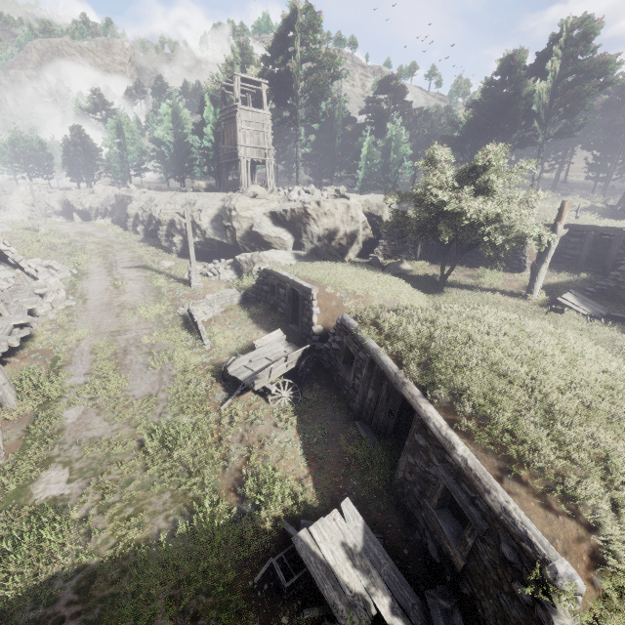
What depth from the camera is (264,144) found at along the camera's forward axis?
2786cm

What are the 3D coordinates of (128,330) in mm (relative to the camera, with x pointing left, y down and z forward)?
(8463, 831, 14367)

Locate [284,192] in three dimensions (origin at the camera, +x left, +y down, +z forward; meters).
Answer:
(2.18, -9.38, 24.50)

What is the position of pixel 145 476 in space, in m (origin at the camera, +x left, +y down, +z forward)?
(4.32, 4.25, 8.12)

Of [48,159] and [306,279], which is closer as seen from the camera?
[306,279]

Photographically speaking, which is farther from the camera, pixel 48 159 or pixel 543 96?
pixel 48 159

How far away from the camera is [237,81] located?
25.2 metres

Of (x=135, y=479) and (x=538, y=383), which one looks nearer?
(x=538, y=383)

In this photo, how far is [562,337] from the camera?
10062 millimetres

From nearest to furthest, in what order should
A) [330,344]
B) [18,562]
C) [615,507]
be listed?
1. [615,507]
2. [18,562]
3. [330,344]

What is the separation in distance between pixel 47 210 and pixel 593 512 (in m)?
70.4

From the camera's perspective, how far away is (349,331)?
424 inches

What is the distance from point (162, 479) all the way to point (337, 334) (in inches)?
273

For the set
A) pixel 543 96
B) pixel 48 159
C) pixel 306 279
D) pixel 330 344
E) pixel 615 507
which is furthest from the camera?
pixel 48 159

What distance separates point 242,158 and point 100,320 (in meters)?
18.5

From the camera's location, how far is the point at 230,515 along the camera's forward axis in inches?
295

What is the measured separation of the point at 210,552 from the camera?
6.70 metres

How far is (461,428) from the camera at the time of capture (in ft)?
21.0

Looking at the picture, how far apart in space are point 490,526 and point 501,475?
869mm

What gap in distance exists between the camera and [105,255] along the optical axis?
24453 millimetres

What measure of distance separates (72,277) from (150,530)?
1862cm

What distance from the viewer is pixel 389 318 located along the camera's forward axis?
10.4 metres

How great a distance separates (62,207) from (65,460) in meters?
59.6
